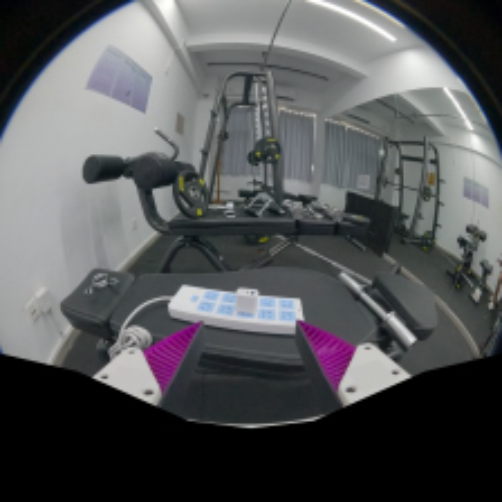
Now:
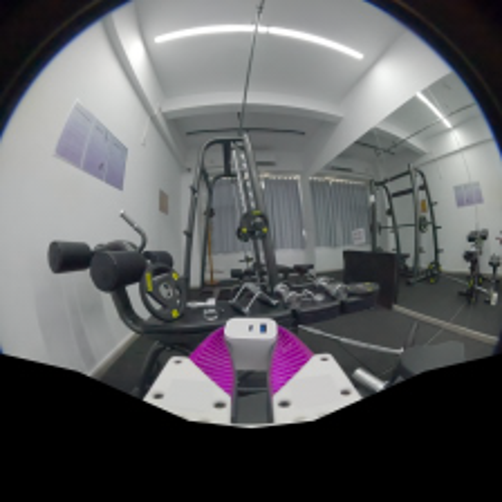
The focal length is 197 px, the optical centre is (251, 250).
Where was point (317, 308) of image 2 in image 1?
[316, 222]
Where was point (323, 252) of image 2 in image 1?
[328, 189]
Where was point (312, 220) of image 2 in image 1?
[322, 158]
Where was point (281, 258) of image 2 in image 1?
[287, 187]
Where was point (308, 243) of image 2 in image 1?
[315, 177]
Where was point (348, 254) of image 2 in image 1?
[351, 195]
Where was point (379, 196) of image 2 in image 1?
[391, 153]
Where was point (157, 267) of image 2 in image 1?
[189, 173]
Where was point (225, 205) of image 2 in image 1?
[238, 130]
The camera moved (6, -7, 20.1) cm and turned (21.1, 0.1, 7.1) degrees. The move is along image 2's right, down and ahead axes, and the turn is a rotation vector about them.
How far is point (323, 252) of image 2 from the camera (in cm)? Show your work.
Match in image 1: (328, 189)
Lens distortion: too large to triangulate
Depth ≈ 479.8 cm
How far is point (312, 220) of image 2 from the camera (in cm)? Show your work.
Match in image 1: (322, 158)
Lens distortion: too large to triangulate
Depth ≈ 468.4 cm
